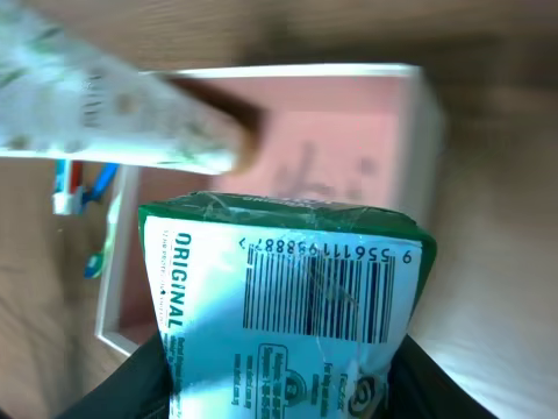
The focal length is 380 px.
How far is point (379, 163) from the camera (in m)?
0.258
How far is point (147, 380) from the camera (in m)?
0.067
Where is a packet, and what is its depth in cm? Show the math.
Position in the image: (288, 278)
Edges: (155, 304), (414, 304)
Size in the image = 414 − 155 = 259 px
True size ≈ 4.7 cm
Distance from the camera = focal length × true size / size in the image = 380 × 4.7 / 259 = 6.9 cm
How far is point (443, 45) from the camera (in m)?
0.242
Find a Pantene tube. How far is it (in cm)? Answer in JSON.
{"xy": [27, 94], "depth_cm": 17.2}
